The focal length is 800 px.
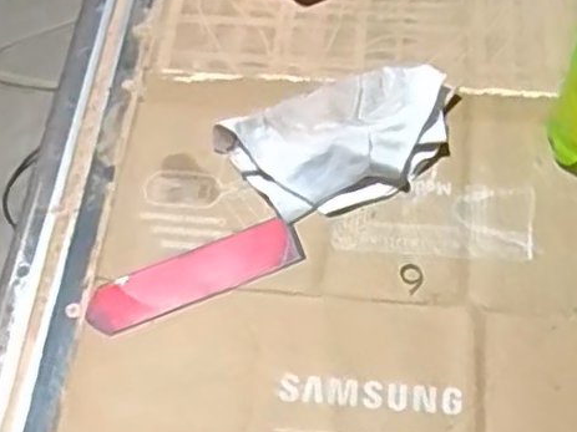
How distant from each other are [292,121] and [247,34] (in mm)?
120

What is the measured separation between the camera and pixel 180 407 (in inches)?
20.68

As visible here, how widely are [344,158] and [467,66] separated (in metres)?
0.139

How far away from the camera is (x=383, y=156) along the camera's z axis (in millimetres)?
574

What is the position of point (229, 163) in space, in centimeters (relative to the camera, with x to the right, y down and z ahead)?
(-4.4, -3.9, 60.3)

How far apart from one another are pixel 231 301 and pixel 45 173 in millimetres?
268

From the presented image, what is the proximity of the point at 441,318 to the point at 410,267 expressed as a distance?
1.64 inches

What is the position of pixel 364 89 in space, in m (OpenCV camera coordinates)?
(0.057, -0.095, 0.596)

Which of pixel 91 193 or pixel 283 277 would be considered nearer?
pixel 283 277

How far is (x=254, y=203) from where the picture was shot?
58.6 centimetres

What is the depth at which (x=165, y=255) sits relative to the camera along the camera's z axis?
0.583m

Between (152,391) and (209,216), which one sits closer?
(152,391)

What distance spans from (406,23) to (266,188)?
0.198 m

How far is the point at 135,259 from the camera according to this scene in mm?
583

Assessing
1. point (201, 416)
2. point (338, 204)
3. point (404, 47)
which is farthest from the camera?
point (404, 47)

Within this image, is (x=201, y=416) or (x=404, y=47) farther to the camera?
(x=404, y=47)

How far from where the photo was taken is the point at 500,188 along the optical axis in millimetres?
578

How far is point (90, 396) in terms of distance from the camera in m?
0.537

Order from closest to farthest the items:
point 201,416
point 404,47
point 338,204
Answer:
point 201,416 → point 338,204 → point 404,47

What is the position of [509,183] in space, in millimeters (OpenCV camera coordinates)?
(162, -24, 579)

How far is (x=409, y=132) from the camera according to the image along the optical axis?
0.581 meters

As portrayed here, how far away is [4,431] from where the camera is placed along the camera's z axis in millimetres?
565

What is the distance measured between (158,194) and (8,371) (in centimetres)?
17.5
